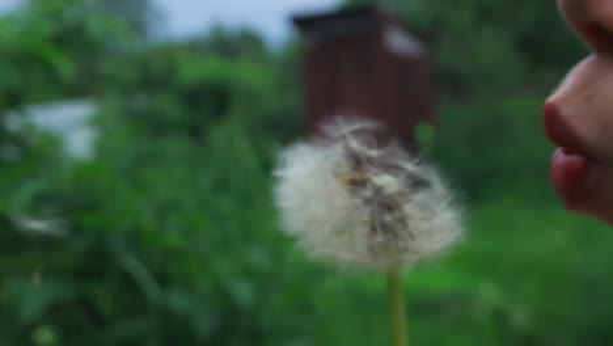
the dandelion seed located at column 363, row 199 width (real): 4.9 cm
